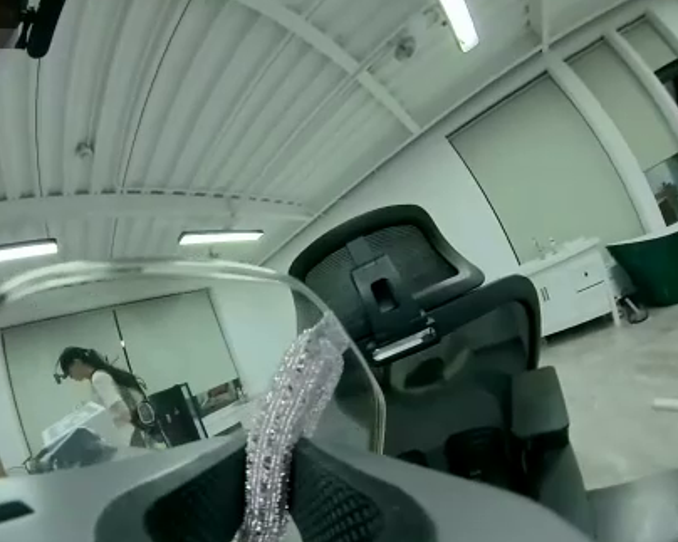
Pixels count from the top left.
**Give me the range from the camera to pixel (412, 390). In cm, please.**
Approx. 40.3 cm

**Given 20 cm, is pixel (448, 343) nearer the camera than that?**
No

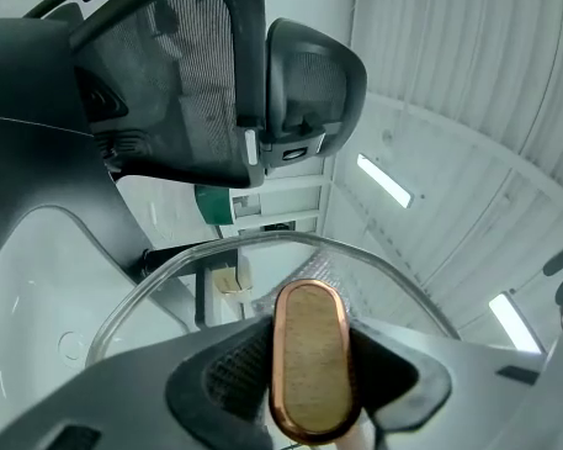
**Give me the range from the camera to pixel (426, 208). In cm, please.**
Approx. 177.6 cm

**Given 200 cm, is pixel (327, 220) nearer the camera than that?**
No

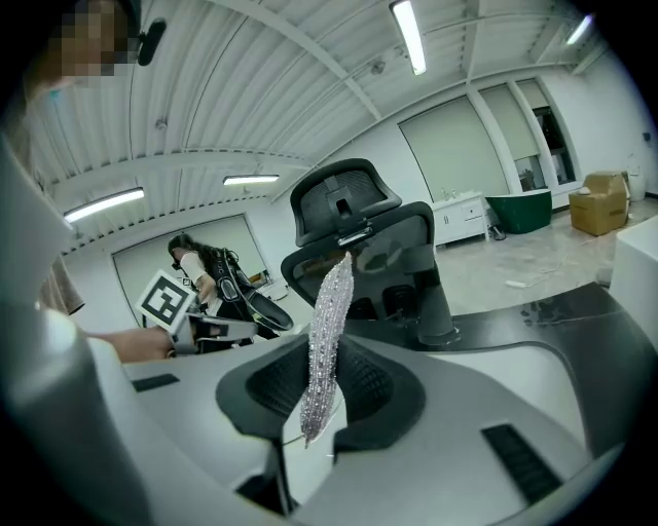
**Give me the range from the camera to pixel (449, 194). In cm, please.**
Approx. 233.6 cm

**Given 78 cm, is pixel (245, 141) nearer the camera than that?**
No

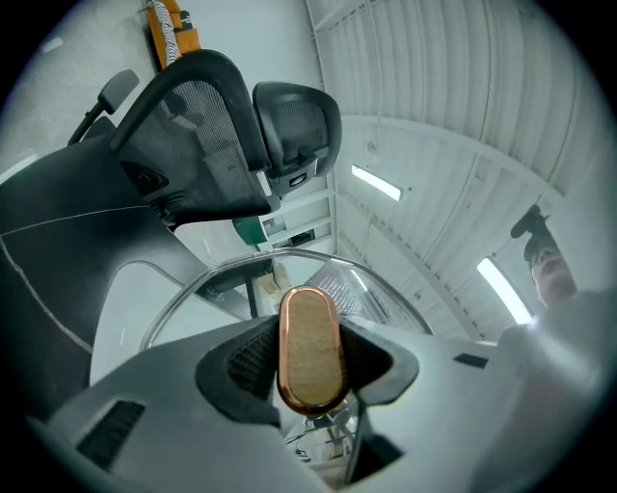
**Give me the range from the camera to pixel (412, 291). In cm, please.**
Approx. 240.5 cm

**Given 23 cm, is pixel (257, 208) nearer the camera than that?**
No

